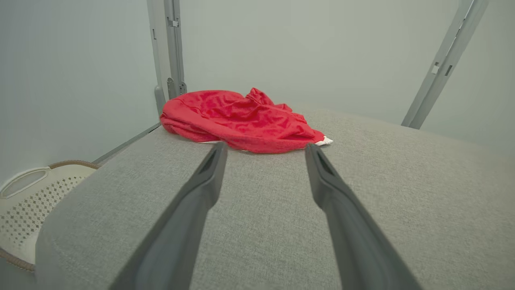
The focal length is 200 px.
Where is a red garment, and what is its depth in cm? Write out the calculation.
Pixel: (268, 126)
Opposite edges: (165, 104), (321, 132)
Apparent span = √((321 - 165)² + (132 - 104)²) = 158 px
Real span ≈ 28.8 cm
Distance from the camera = focal length × real span / apparent span = 200 × 28.8 / 158 = 36.5 cm
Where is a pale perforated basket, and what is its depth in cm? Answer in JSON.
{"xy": [49, 179], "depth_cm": 49.8}
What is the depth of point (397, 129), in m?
0.433
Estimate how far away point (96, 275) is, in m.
0.171
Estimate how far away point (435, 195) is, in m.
0.258
